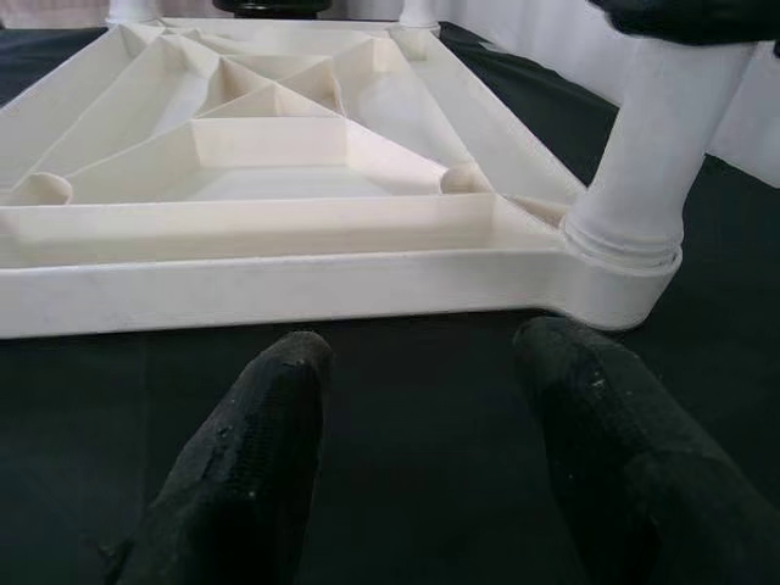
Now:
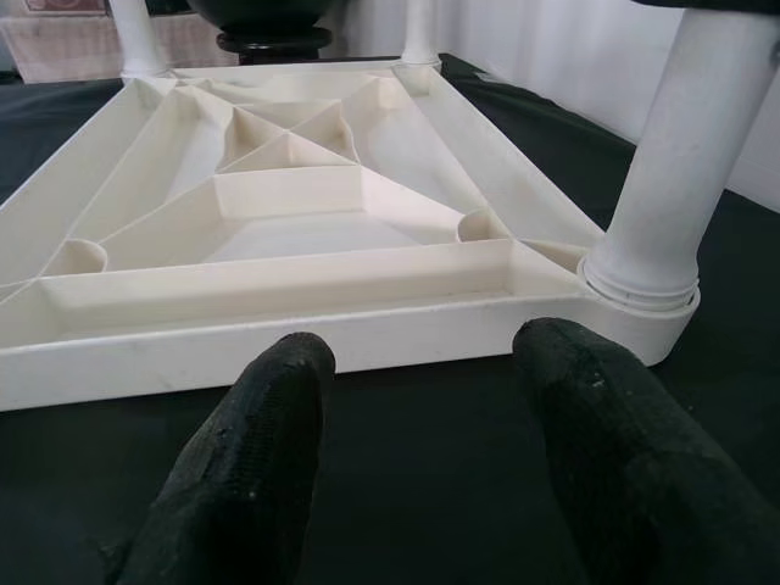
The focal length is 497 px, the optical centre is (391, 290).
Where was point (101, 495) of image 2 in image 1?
[55, 433]
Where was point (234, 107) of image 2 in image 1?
[221, 58]
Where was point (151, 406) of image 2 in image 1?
[114, 347]
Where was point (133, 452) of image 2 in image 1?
[91, 392]
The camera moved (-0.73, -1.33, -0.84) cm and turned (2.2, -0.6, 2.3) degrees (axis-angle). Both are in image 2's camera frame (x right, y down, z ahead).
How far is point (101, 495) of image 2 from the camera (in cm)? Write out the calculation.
In image 1: (55, 433)
Lens distortion: small
Corrected for the turn = (55, 433) rotated by (-2.2, 0.6, -2.3) degrees = (65, 466)
Shift in x = 65 - 101 = -36 px
Pixels from centre = 65 - 391 = -326 px
Depth = (focal length × move right - pixels from centre × move ahead) / shift = (497 × (-0.73) - (-326) × (-0.84)) / (-36) = (-362.81 - 273.84) / (-36) = -636.65 / (-36) = 17.7 cm
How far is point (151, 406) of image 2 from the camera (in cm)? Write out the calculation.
In image 1: (114, 347)
Lens distortion: small
Corrected for the turn = (114, 347) rotated by (-2.2, 0.6, -2.3) degrees = (122, 377)
Shift in x = 122 - 151 = -29 px
Pixels from centre = 122 - 391 = -269 px
Depth = (focal length × move right - pixels from centre × move ahead) / shift = (497 × (-0.73) - (-269) × (-0.84)) / (-29) = (-362.81 - 225.96) / (-29) = -588.77 / (-29) = 20.3 cm
